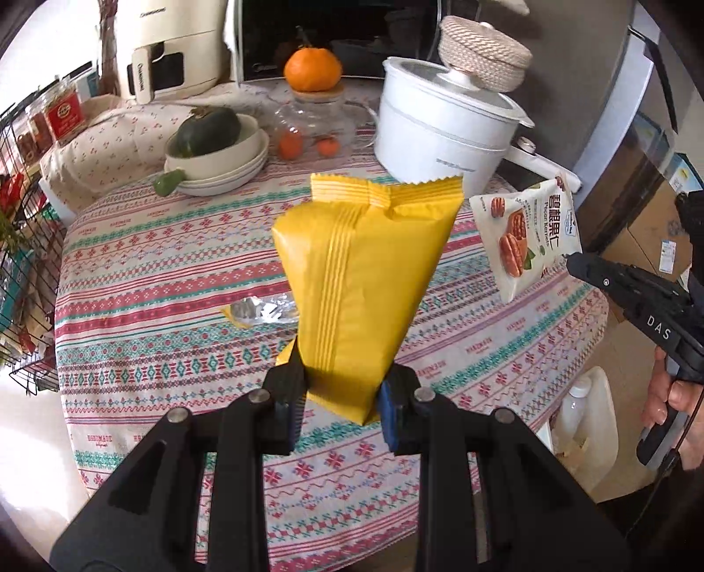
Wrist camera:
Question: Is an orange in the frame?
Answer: Yes.

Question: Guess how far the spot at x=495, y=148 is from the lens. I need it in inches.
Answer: The distance from the camera to the spot at x=495, y=148 is 12.2 inches.

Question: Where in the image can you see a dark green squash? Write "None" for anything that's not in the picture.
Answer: x=206, y=130

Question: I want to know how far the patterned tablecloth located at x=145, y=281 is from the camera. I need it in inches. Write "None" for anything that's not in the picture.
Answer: The camera is separated from the patterned tablecloth located at x=145, y=281 by 10.4 inches.

